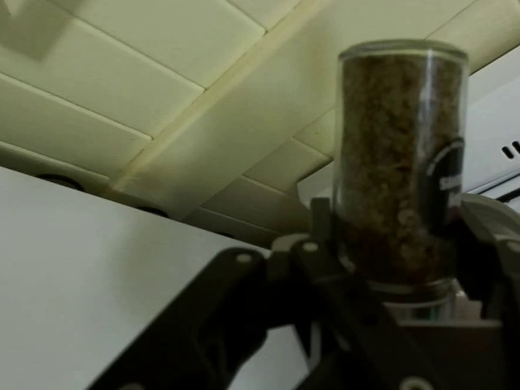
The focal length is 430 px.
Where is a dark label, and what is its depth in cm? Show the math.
Location: (440, 180)
Opposite edges: (436, 234), (442, 148)
Size in the image = sqrt((442 - 436)^2 + (234 - 148)^2) = 86 px
True size: about 2.6 cm
Distance = focal length * true size / size in the image = 430 * 2.6 / 86 = 13.0 cm
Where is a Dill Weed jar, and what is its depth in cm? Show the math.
Location: (403, 76)
Opposite edges: (393, 301), (404, 39)
Size in the image = sqrt((404 - 393)^2 + (301 - 39)^2) = 262 px
True size: about 7.8 cm
Distance = focal length * true size / size in the image = 430 * 7.8 / 262 = 12.8 cm
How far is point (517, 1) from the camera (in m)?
0.383
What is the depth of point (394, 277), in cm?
13.1
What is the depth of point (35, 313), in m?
0.310
